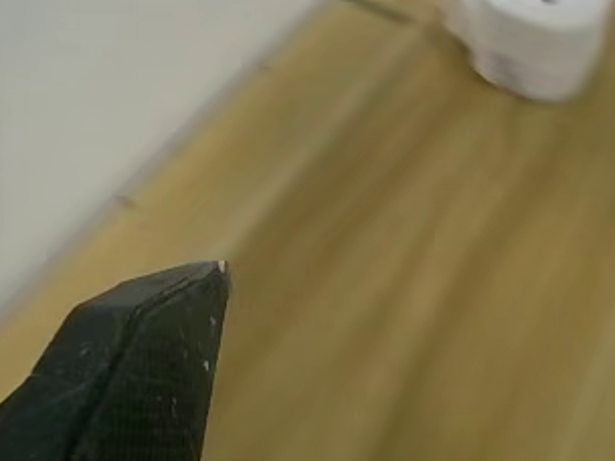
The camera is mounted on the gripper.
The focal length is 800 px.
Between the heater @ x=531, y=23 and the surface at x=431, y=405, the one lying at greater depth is the heater @ x=531, y=23.
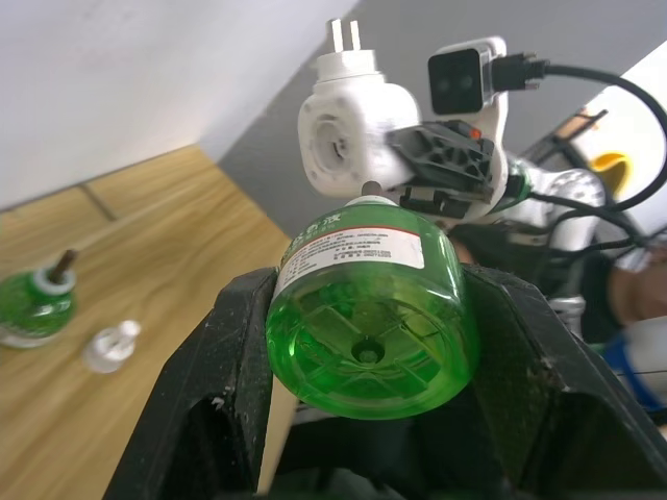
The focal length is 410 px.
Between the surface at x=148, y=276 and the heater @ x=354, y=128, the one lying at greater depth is the surface at x=148, y=276.
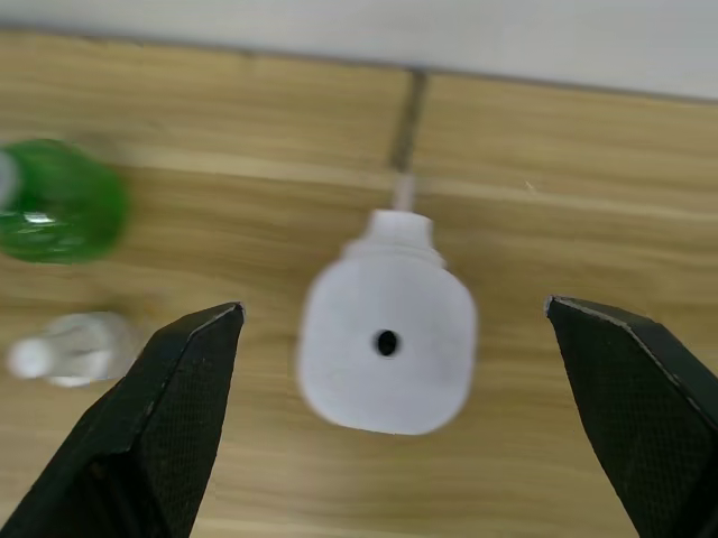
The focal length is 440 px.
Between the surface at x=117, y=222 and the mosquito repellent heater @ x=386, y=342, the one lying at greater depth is the surface at x=117, y=222.
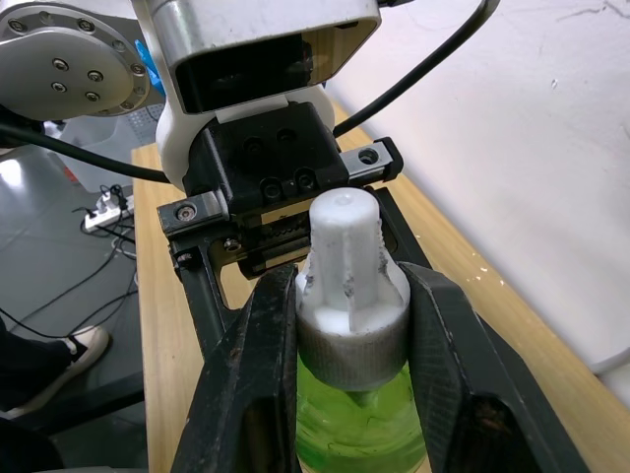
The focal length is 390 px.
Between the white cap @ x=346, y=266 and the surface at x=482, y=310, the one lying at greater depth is the surface at x=482, y=310.
